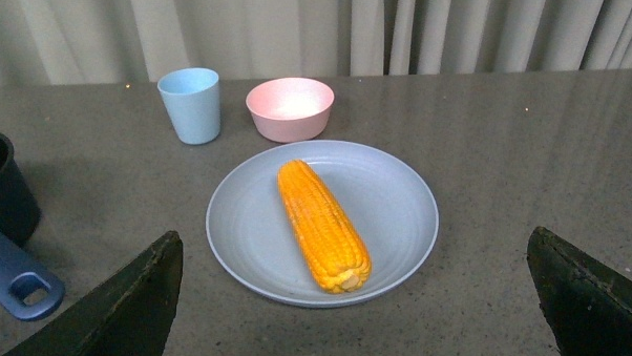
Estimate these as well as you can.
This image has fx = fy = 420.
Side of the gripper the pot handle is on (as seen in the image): left
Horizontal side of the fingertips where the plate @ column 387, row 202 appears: right
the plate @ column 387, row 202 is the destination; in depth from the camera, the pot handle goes farther
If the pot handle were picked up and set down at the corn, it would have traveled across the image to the right.
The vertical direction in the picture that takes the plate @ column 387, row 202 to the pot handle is down.
